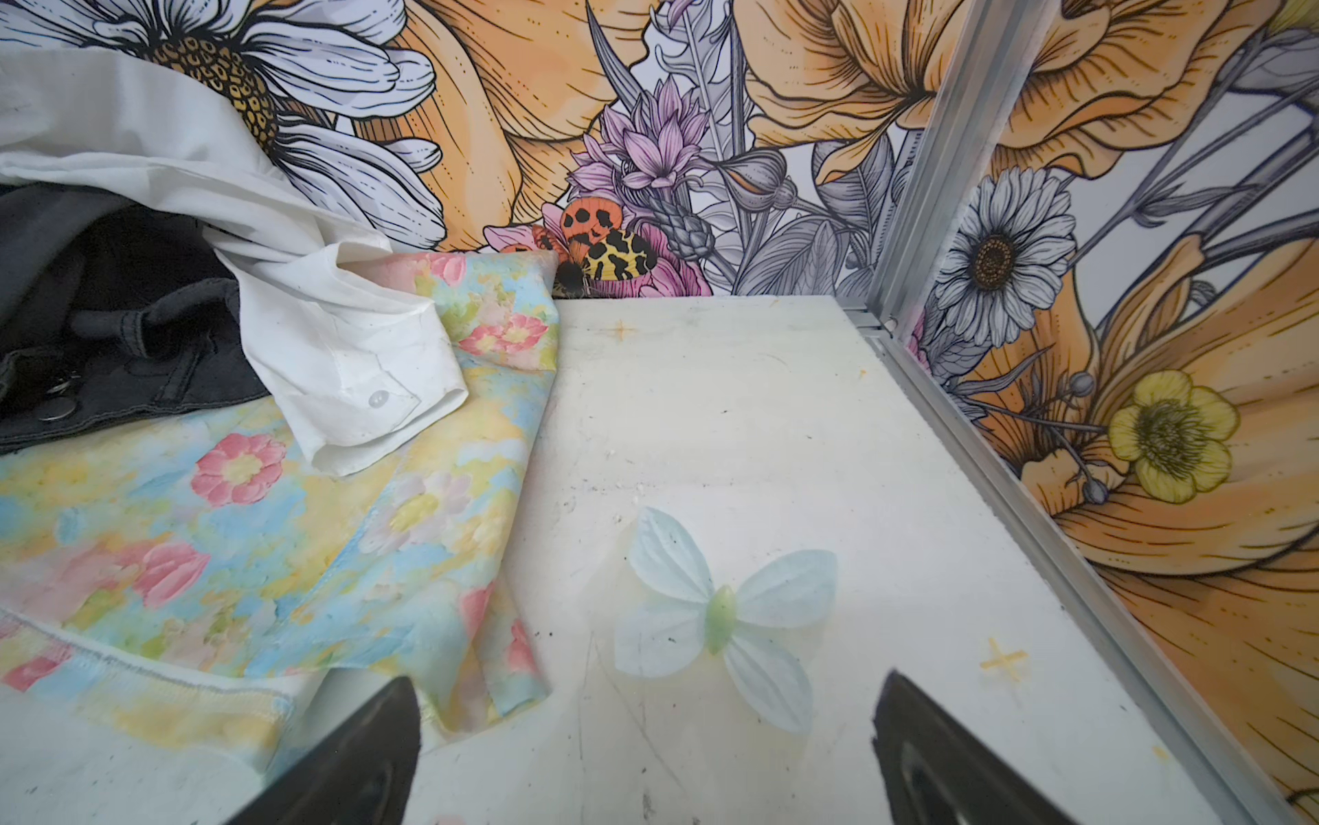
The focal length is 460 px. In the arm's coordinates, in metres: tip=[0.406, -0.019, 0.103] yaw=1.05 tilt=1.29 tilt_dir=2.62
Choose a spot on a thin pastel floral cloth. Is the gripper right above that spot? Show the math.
Thin pastel floral cloth: pixel (185, 551)
Spot straight below the gripper: (637, 812)
Error right in the picture ≈ -0.221 m
Error up in the picture ≈ 0.097 m
Picture right, in the arm's axes = (cos(yaw), sin(yaw)) = (cos(1.05), sin(1.05)) = (0.498, 0.867)
Picture up, in the arm's axes = (-sin(yaw), cos(yaw)) = (-0.867, 0.498)
Move = error right × picture right + error up × picture up = -0.221 × (0.498, 0.867) + 0.097 × (-0.867, 0.498) = (-0.194, -0.143) m
Goal = tip + move = (0.406, -0.019) + (-0.194, -0.143) = (0.212, -0.162) m
Length of the move = √((-0.194)² + (-0.143)²) = 0.241 m
Lined up (within 0.02 m)? 0.241 ≥ 0.02, so no
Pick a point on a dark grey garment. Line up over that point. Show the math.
Dark grey garment: pixel (121, 345)
Spot straight below the gripper: (637, 812)
Error right in the picture ≈ -0.330 m
Error up in the picture ≈ 0.222 m
Picture right, in the arm's axes = (cos(yaw), sin(yaw)) = (cos(1.05), sin(1.05)) = (0.498, 0.867)
Picture up, in the arm's axes = (-sin(yaw), cos(yaw)) = (-0.867, 0.498)
Move = error right × picture right + error up × picture up = -0.330 × (0.498, 0.867) + 0.222 × (-0.867, 0.498) = (-0.357, -0.176) m
Goal = tip + move = (0.406, -0.019) + (-0.357, -0.176) = (0.049, -0.195) m
Length of the move = √((-0.357)² + (-0.176)²) = 0.398 m
Lined up before moving (within 0.02 m)? 0.398 ≥ 0.02, so no
